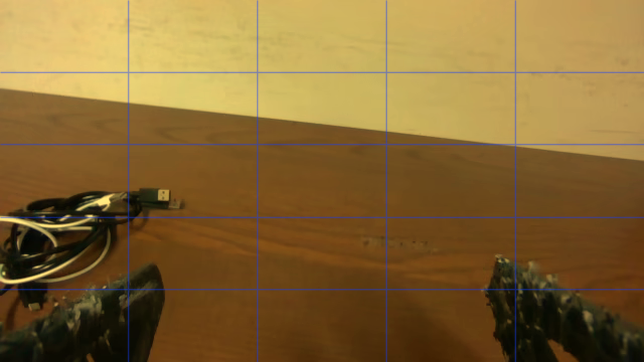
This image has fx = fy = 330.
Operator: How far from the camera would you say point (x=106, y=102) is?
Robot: About 24.6 in.
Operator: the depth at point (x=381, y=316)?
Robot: About 10.9 in.
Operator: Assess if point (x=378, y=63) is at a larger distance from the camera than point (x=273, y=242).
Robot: Yes.
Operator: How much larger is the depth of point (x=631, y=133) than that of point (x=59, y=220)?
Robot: About 10.1 in.
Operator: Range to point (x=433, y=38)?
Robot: About 20.0 in.
